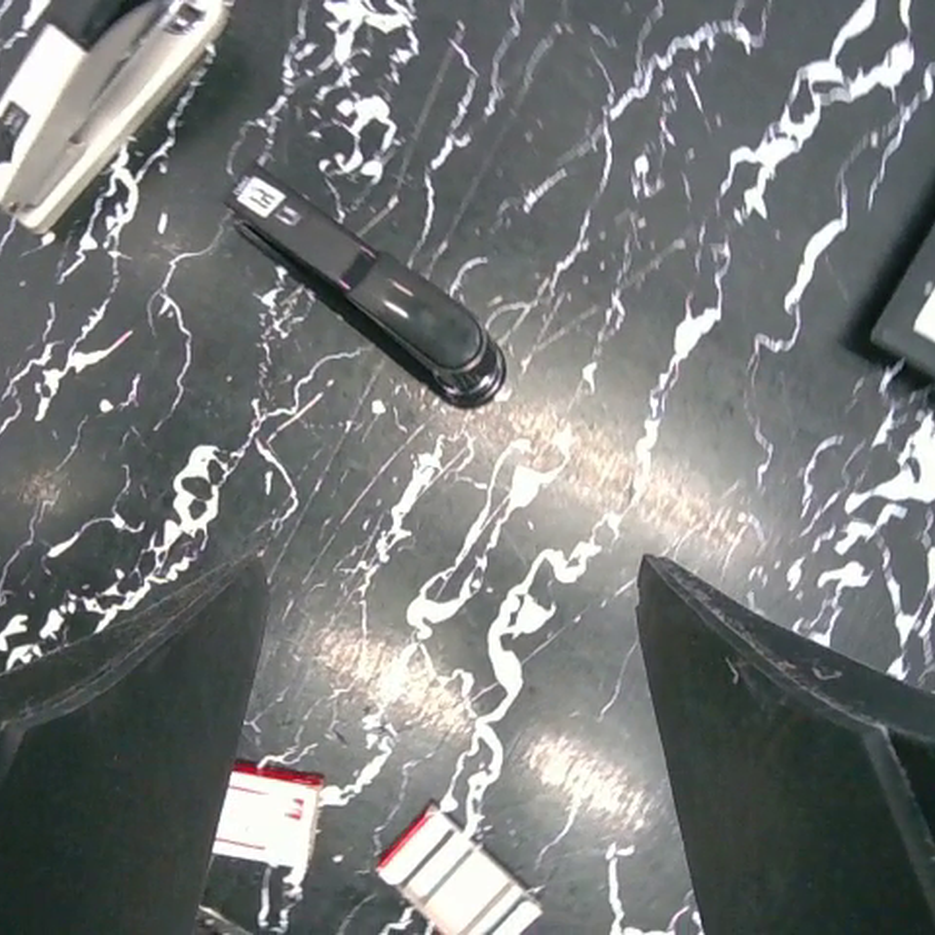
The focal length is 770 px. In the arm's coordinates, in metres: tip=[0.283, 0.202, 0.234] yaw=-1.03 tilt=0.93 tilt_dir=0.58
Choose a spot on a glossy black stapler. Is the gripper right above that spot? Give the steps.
Glossy black stapler: pixel (419, 326)
Where the gripper would land: (480, 545)
Gap right in the picture ≈ -0.023 m
Gap up in the picture ≈ 0.091 m
Picture right, in the arm's axes = (cos(yaw), sin(yaw)) = (cos(-1.03), sin(-1.03)) = (0.515, -0.857)
Picture up, in the arm's axes = (-sin(yaw), cos(yaw)) = (0.857, 0.515)
Move = gap right × picture right + gap up × picture up = -0.023 × (0.515, -0.857) + 0.091 × (0.857, 0.515) = (0.066, 0.067) m
New position = tip + move = (0.283, 0.202) + (0.066, 0.067) = (0.349, 0.269) m
Length of the move = √(0.066² + 0.067²) = 0.094 m
Lined up (within 0.02 m)? 0.094 ≥ 0.02, so no
